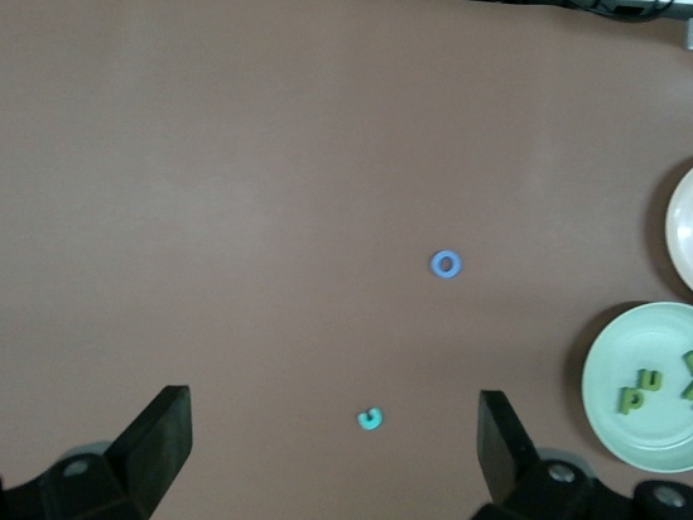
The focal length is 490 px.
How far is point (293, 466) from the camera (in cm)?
58.2
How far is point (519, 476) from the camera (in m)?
0.111
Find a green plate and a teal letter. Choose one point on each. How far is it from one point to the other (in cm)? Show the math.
Green plate: at (665, 350), depth ~ 59.2 cm
Teal letter: at (369, 420), depth ~ 58.2 cm
Offset in the image plane ~ 37.1 cm
Depth offset = 59.2 - 58.2 = 1.0 cm
Straight-line distance = sqrt(offset in the image plane**2 + depth offset**2) = sqrt(37.1**2 + 1.0**2) = 37.1 cm
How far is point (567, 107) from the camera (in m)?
0.607
